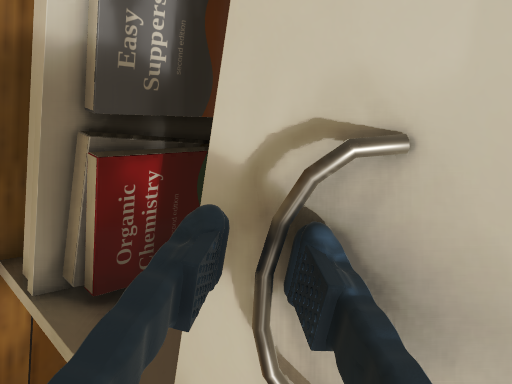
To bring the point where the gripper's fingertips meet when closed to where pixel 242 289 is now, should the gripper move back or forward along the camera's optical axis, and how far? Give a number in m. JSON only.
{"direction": "forward", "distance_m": 0.035}

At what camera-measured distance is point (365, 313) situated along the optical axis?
0.128 meters

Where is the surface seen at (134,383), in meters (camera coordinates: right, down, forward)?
(-0.030, 0.047, 0.108)

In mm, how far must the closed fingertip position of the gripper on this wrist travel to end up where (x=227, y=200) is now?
45

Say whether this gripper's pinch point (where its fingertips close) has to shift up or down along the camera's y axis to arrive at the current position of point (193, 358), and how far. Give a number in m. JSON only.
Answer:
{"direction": "down", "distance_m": 0.067}

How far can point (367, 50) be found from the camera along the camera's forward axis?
0.515 feet

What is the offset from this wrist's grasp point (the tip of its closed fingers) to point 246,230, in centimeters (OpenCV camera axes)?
(-0.5, -0.6, 3.1)

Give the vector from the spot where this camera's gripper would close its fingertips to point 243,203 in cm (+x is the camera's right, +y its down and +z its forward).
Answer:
(-0.6, -1.8, 3.1)

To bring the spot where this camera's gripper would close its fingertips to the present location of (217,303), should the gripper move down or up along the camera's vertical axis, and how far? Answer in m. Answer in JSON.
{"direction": "down", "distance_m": 0.033}

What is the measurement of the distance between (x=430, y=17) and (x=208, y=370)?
192mm

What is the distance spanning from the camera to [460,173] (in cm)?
13.7

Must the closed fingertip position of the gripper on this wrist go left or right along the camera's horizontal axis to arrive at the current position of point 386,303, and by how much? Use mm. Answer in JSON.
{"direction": "right", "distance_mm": 46}

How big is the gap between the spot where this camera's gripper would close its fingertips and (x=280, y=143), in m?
0.047

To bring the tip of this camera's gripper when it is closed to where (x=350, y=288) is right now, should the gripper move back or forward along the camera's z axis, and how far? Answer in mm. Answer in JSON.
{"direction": "back", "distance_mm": 38}

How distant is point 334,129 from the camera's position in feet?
0.553

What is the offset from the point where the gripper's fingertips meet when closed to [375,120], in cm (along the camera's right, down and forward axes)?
(4.1, -4.9, -1.9)

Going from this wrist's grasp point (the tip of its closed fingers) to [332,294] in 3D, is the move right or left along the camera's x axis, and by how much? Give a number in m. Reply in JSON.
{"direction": "right", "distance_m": 0.023}

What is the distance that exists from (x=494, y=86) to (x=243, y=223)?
0.117 m

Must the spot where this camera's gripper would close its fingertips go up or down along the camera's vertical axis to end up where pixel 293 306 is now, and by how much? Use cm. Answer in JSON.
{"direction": "down", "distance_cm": 2.1}

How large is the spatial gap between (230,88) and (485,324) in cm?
14.0
